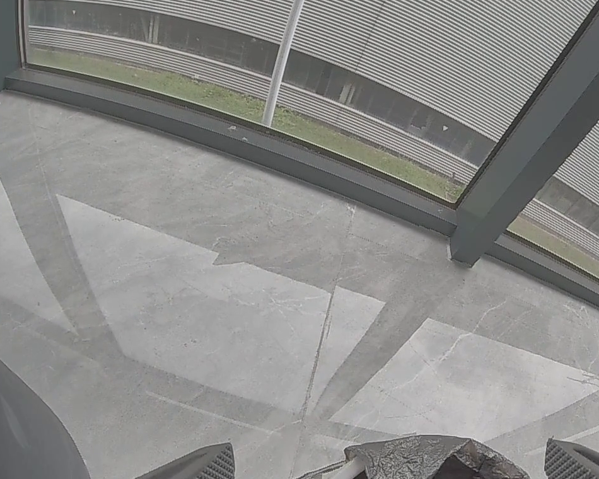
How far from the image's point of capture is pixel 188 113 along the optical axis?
0.816 meters

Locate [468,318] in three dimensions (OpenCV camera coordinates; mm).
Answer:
(358, 167, 621)

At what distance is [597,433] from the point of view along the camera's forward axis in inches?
17.73

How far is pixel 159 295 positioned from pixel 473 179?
0.740 meters

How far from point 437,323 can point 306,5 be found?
714 mm

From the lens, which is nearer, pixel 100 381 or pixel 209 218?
pixel 100 381

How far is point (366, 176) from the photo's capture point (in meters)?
0.814

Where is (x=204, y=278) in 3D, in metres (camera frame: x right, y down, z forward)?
(-0.161, 0.063, 0.558)

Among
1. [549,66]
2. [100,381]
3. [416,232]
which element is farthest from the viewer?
[416,232]

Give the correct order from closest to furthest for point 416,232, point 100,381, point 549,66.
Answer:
point 100,381, point 549,66, point 416,232

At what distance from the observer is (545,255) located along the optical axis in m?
0.794

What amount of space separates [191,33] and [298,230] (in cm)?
54.0

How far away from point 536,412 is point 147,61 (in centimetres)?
122.1

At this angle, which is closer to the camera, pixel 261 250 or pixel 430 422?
pixel 430 422

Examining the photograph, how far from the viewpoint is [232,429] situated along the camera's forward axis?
0.398 metres

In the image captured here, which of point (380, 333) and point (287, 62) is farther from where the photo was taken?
point (287, 62)

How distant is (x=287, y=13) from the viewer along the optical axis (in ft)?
2.116

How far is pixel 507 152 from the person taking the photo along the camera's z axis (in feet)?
2.051

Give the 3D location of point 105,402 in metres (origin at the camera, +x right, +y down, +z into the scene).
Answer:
(-0.270, 0.203, 0.387)

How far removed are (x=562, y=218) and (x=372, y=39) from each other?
684 millimetres

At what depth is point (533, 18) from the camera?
483 mm

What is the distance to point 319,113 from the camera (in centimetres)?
77.3

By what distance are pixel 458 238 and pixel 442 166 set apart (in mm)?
188
